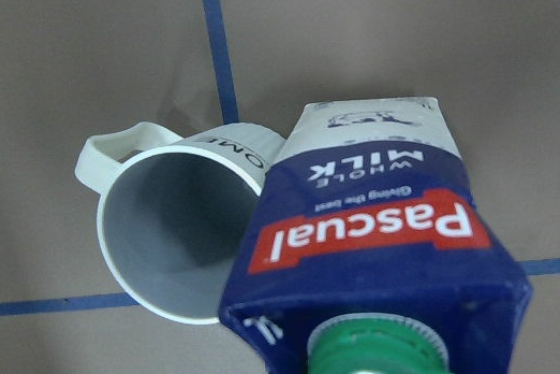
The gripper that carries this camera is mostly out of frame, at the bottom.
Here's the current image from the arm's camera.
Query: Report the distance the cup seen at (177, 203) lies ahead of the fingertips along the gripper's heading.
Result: 12.7 centimeters
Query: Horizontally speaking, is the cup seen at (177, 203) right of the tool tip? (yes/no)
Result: no
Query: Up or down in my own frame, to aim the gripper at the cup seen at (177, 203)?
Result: up
